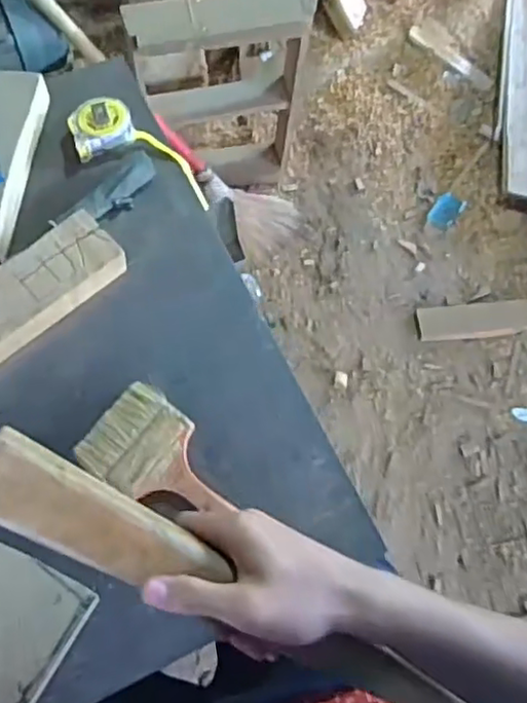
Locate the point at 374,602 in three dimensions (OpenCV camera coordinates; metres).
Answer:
(0.064, 0.147, 0.405)

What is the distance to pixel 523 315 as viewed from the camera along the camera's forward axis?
5.074ft

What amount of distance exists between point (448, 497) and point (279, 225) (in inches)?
28.50

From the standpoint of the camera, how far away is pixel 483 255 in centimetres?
162.2

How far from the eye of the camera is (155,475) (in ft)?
1.867

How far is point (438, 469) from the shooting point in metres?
1.383

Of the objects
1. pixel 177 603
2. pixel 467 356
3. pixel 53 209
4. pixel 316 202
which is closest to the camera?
pixel 177 603

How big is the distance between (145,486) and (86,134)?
39.3 centimetres

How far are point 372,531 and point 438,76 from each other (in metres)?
1.589

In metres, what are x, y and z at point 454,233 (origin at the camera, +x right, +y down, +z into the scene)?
(0.467, -0.295, 1.621)

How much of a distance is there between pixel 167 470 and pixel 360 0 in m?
1.690

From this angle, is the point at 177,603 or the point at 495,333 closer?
the point at 177,603

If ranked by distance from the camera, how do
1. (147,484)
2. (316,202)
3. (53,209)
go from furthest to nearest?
(316,202), (53,209), (147,484)

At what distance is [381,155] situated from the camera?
1717mm

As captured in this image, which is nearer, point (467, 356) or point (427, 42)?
point (467, 356)

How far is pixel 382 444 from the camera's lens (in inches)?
54.96

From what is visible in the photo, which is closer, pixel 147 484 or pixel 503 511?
pixel 147 484

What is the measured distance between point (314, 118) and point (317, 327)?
637 mm

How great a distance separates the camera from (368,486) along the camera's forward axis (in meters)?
1.367

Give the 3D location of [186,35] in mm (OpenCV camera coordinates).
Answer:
(-138, -566, 1105)

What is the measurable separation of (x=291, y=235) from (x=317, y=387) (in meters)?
0.398

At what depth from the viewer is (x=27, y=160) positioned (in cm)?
68.5

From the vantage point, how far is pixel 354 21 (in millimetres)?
1796
